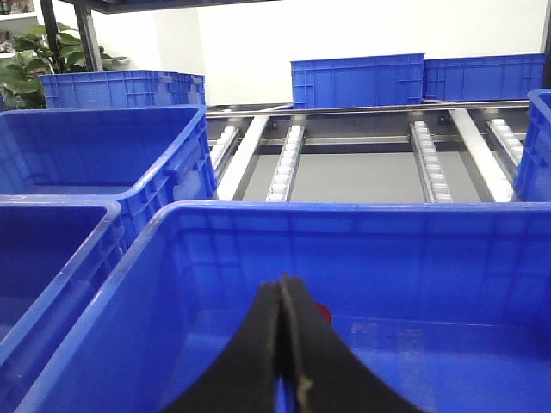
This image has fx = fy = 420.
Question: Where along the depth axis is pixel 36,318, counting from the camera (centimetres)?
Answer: 34.8 centimetres

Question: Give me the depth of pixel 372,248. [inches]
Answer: 17.6 inches

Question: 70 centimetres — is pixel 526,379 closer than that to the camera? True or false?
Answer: true

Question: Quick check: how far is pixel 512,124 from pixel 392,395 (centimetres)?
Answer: 105.4 centimetres

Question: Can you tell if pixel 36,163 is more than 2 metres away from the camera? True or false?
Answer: false

